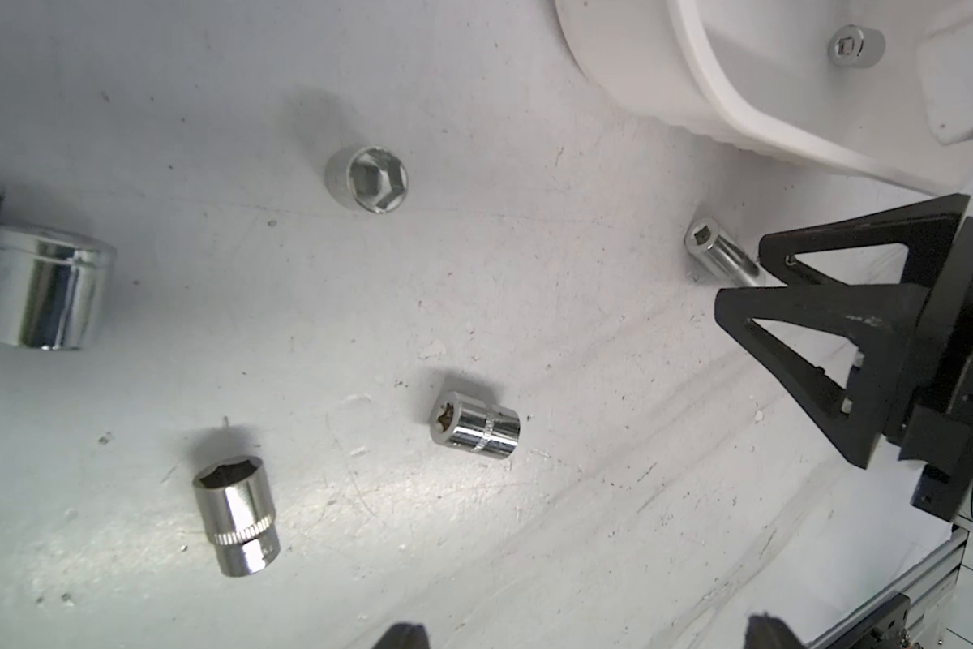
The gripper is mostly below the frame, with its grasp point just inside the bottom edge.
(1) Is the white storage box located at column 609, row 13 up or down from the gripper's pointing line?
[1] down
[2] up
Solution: [2]
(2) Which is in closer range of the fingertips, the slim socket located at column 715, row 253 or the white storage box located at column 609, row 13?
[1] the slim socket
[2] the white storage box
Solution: [2]
